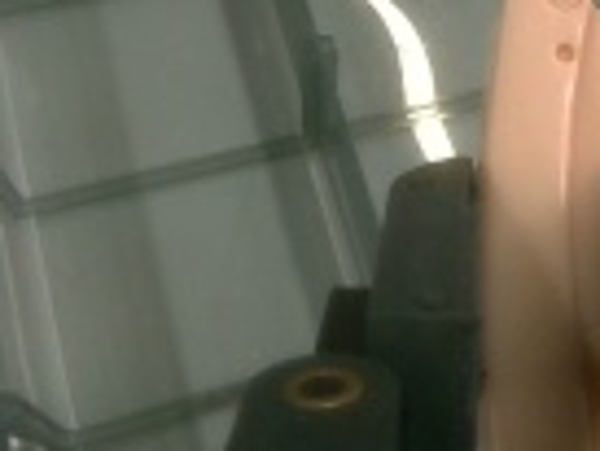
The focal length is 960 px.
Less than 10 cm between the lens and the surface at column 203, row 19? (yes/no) No.
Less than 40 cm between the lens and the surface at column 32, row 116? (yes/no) Yes.
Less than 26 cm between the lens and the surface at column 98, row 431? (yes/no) Yes.
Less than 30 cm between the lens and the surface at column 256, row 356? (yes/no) Yes.
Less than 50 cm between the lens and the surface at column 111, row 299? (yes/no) Yes.
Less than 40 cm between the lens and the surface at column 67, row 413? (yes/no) Yes.
